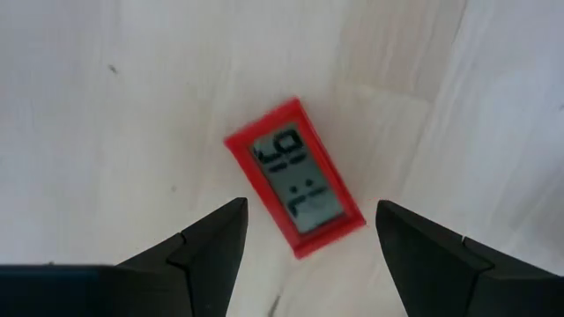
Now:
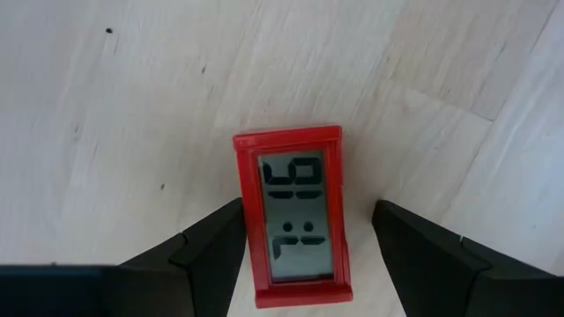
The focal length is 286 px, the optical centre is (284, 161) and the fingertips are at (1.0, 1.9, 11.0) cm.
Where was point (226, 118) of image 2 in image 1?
[218, 123]
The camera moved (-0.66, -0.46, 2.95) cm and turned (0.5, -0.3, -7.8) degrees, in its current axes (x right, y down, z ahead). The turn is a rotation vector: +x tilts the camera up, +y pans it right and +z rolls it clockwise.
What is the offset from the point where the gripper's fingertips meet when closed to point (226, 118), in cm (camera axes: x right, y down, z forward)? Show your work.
Match in image 1: (218, 123)
Lens distortion: small
Without the rotation = (218, 123) rotated by (-0.5, 0.3, 7.8) degrees = (225, 117)
Parallax in x = 225 − 226 = -1 px, too small to triangulate
Depth by eye ≈ 9.1 cm
Right of the camera = (x − centre x) × depth ÷ focal length = (226 − 284) × 9.1 ÷ 286 = -1.8 cm
Down from the camera = (y − centre y) × depth ÷ focal length = (118 − 161) × 9.1 ÷ 286 = -1.4 cm
From the fingertips = (right, down, depth) − fingertips = (-1.8, -1.4, 9.1) − (1.0, 1.9, 11.0) = (-2.8, -3.3, -1.9) cm
Would the fingertips close on that exact spot? no
